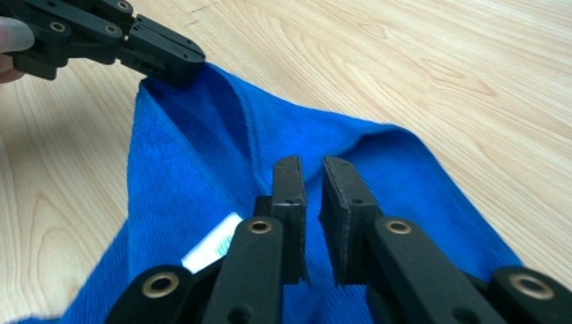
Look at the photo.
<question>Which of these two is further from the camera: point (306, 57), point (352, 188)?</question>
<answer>Point (306, 57).</answer>
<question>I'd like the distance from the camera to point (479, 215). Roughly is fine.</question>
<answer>I'd estimate 151 millimeters.</answer>
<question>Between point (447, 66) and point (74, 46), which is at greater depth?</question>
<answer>Point (447, 66) sits farther back.</answer>
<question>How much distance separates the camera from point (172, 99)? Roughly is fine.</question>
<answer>Roughly 174 millimeters from the viewpoint.</answer>
